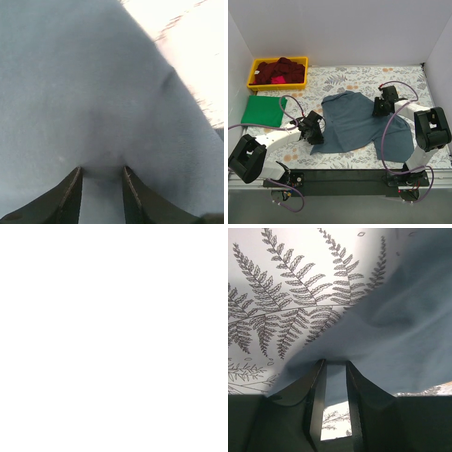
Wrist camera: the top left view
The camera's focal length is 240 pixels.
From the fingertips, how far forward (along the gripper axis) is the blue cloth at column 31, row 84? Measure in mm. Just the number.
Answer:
48
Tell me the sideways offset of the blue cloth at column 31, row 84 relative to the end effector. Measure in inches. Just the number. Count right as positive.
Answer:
-2
